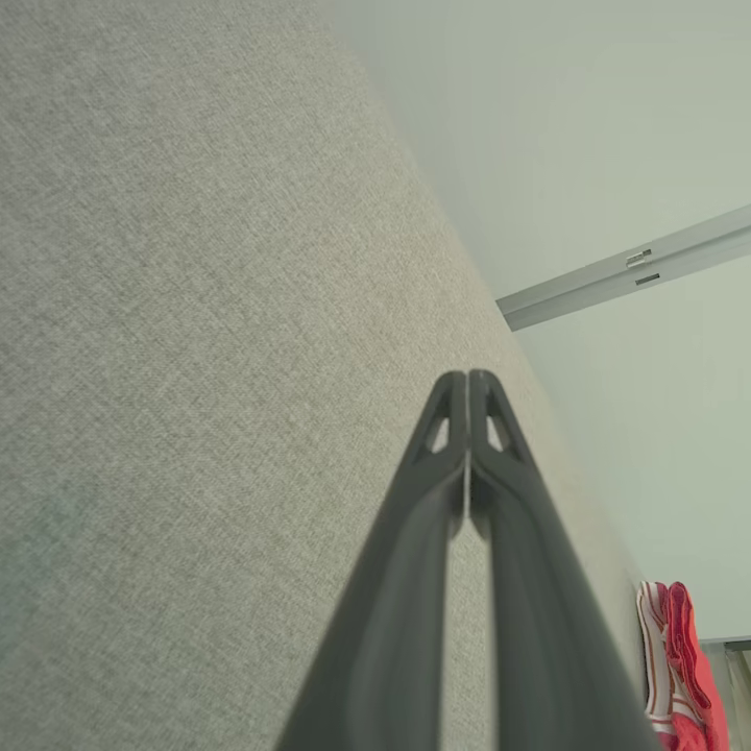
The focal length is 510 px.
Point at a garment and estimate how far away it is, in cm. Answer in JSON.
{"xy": [662, 616], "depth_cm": 50.7}
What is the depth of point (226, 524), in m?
0.162
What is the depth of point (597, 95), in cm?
56.8
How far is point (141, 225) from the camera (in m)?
0.163
